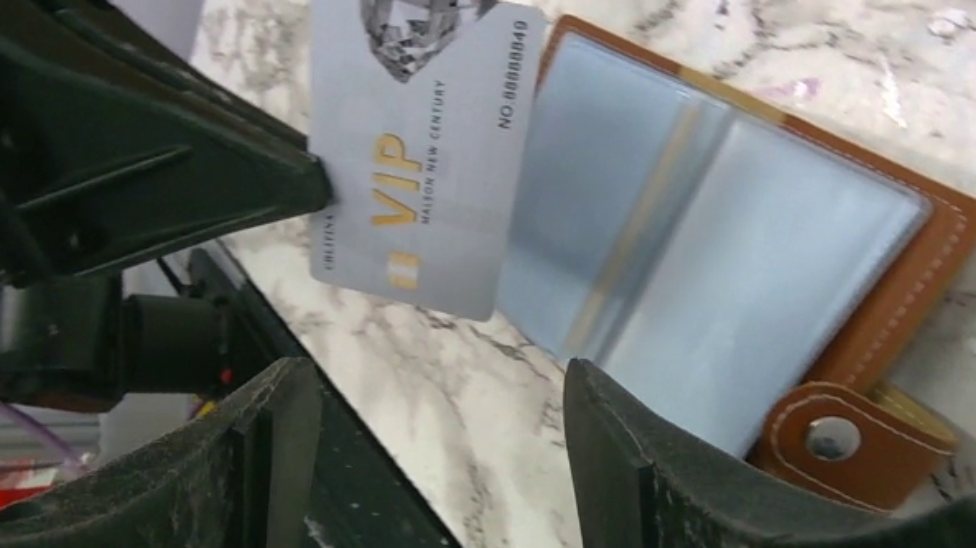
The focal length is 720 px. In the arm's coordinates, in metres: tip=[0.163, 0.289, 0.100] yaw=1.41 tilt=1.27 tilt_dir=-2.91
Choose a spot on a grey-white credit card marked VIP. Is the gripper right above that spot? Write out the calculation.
Grey-white credit card marked VIP: at (427, 53)
Spot straight below the gripper: (670, 389)
Offset right in the picture ≈ 0.002 m
Offset up in the picture ≈ 0.071 m
Picture right, in the arm's axes = (cos(yaw), sin(yaw)) = (cos(1.41), sin(1.41)) = (0.160, 0.987)
Picture up, in the arm's axes = (-sin(yaw), cos(yaw)) = (-0.987, 0.160)
Move = offset right · picture right + offset up · picture up = 0.002 · (0.160, 0.987) + 0.071 · (-0.987, 0.160) = (-0.070, 0.013) m
New position = tip + move = (0.163, 0.289) + (-0.070, 0.013) = (0.093, 0.302) m
Length of the move = √((-0.070)² + 0.013²) = 0.071 m
Lined up (within 0.02 m)? 0.071 ≥ 0.02, so no
